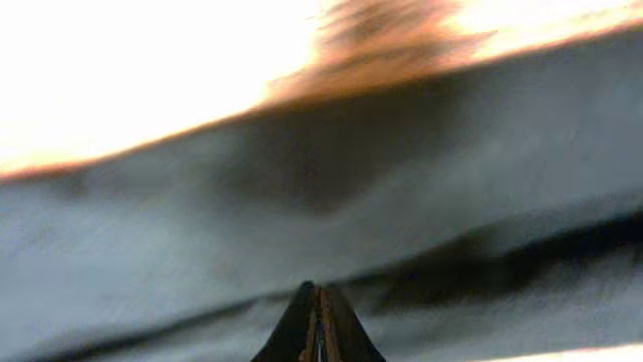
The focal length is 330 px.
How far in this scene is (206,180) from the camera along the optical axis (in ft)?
0.401

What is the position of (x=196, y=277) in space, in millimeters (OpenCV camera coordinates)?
(-55, 44, 147)

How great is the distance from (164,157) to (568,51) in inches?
5.29

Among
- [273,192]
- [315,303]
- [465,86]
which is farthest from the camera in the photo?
[273,192]

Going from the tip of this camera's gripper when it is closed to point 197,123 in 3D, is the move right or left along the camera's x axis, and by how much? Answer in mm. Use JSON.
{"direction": "left", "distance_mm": 41}

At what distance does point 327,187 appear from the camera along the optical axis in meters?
0.120

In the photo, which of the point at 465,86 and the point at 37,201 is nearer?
the point at 465,86

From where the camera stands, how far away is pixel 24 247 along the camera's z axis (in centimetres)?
14.5

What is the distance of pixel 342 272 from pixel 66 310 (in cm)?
14.3

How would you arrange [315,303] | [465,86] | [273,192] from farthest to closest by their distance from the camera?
[273,192] → [465,86] → [315,303]

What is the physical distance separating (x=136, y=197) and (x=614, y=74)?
168mm

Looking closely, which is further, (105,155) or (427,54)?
(105,155)

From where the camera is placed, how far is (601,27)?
90 millimetres

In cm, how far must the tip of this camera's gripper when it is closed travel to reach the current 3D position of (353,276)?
4.9

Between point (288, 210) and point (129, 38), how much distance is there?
0.077m

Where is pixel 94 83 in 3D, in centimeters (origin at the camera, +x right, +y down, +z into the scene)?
(-7.4, -3.2, 10.7)

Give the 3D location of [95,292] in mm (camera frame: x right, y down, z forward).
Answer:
(-108, 54, 157)

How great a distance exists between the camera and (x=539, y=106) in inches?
4.01

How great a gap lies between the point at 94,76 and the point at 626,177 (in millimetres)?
183

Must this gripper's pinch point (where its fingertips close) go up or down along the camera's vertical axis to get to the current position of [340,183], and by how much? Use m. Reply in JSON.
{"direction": "up", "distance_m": 0.034}

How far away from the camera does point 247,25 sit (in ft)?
0.314

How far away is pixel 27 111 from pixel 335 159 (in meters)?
0.109

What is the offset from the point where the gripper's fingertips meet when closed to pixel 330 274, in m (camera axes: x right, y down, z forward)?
(0.005, 0.006, 0.046)

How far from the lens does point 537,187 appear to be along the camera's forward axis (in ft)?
0.379

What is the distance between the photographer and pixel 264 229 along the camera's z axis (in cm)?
13.2

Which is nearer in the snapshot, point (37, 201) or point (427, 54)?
point (427, 54)

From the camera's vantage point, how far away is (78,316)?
0.167 meters
